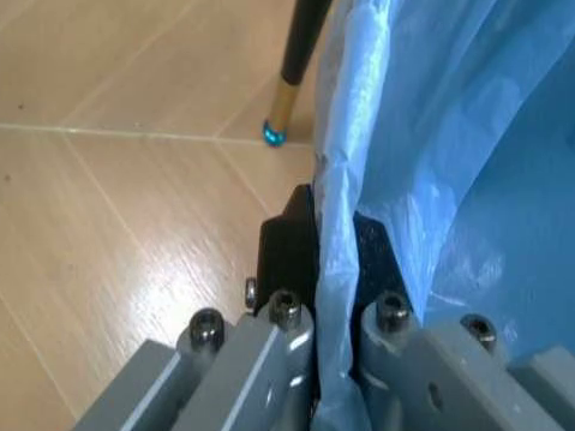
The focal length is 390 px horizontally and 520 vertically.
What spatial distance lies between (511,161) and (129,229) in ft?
1.344

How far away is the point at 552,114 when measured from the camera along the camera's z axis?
0.649ft

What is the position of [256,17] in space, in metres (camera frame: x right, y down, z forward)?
(-0.044, -0.214, 0.555)

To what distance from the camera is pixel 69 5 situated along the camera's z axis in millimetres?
520

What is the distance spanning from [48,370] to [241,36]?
1.294 feet

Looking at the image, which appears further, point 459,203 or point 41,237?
point 41,237

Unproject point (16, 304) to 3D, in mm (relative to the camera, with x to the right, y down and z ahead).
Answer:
(-308, 76, 437)

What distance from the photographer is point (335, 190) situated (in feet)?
0.312

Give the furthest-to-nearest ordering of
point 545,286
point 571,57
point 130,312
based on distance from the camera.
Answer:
point 130,312 > point 545,286 > point 571,57

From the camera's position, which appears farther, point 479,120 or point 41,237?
point 41,237

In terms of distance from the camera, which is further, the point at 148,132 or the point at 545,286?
the point at 148,132

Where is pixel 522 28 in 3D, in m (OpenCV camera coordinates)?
(0.109, -0.065, 0.178)

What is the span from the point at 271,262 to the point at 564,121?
0.591 ft

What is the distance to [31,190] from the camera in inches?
18.28

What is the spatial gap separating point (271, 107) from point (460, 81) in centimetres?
31.1

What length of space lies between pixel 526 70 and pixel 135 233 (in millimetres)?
420

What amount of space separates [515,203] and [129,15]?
508mm

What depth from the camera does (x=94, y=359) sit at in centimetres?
43.7

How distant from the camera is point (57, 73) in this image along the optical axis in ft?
1.634

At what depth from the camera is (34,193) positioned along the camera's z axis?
464 mm

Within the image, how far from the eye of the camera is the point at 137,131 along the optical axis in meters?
0.497

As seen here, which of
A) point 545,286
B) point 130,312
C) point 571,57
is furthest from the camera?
point 130,312

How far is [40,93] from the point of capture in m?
0.490
